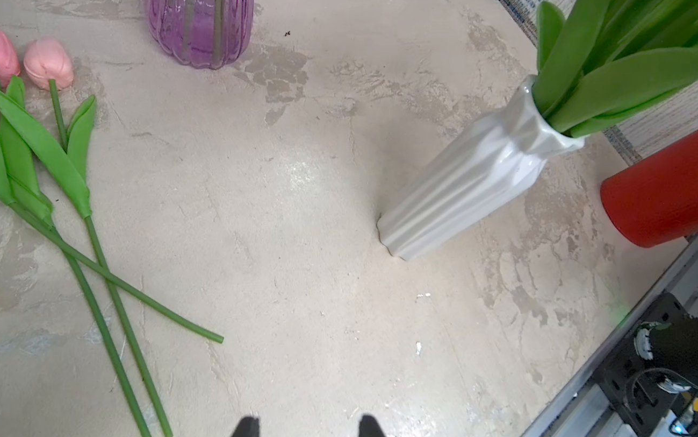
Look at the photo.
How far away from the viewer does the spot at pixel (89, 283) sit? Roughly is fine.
25 cm
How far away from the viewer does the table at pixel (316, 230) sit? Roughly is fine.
35 cm
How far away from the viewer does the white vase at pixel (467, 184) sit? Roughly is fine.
27 cm
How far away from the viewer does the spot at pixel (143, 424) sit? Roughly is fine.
23 cm
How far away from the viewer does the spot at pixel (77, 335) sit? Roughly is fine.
23 cm
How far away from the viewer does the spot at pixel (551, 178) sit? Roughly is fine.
53 cm
